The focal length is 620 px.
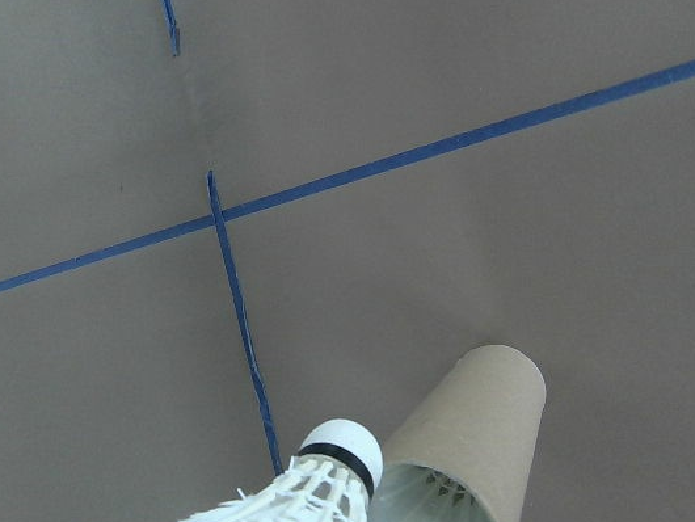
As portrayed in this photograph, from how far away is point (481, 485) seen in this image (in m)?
0.230

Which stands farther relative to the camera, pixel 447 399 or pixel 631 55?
pixel 631 55

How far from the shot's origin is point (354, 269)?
47.9 cm

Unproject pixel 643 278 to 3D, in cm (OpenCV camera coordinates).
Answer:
(19.1, 1.2, 40.6)

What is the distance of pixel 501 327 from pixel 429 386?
0.070m

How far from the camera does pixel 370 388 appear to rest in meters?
0.479

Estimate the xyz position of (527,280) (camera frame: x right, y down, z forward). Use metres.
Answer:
(0.124, 0.013, 0.432)

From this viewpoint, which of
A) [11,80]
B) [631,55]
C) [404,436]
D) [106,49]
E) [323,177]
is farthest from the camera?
[11,80]

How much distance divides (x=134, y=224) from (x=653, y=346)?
1.401 ft

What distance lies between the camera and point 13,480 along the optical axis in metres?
0.633

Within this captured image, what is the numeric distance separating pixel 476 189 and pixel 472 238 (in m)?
0.034

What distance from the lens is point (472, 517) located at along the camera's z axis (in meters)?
0.248

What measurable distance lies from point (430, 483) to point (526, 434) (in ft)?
0.250

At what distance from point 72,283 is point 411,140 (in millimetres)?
354

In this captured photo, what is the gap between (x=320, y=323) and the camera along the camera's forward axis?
491 millimetres

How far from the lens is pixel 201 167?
0.524m

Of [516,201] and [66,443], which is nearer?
[516,201]

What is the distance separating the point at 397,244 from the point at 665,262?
0.177 meters

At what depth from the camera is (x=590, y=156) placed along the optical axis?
16.28 inches

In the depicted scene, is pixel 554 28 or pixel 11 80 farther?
pixel 11 80

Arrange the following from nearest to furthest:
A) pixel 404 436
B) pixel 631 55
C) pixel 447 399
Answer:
pixel 404 436 < pixel 447 399 < pixel 631 55

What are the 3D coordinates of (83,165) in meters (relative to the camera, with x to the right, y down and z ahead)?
(-0.248, -0.089, 0.571)

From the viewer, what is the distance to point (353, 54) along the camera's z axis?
1.538ft
